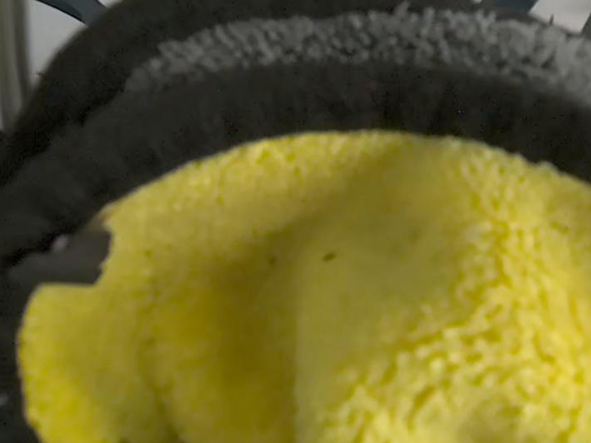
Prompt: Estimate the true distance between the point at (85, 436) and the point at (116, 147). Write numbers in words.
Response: four centimetres

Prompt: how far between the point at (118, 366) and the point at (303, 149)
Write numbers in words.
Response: four centimetres

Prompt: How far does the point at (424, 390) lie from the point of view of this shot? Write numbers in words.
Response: six centimetres

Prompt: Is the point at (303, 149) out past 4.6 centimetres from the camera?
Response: yes

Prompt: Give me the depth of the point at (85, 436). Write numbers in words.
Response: nine centimetres

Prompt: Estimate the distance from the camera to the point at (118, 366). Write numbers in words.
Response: nine centimetres

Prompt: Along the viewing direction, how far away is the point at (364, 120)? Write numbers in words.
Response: seven centimetres

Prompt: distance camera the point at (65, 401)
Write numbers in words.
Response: eight centimetres

